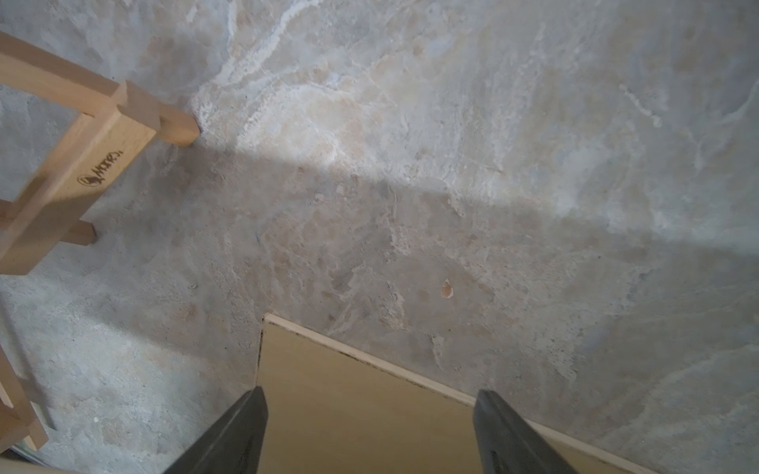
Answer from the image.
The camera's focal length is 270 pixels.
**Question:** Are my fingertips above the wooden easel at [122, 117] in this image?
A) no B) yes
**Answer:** A) no

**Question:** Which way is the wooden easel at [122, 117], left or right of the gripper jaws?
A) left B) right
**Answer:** A) left

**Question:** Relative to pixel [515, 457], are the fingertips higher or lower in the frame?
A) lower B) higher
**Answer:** B) higher

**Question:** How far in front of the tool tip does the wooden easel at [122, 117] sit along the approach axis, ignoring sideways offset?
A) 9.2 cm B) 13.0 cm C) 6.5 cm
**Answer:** A) 9.2 cm

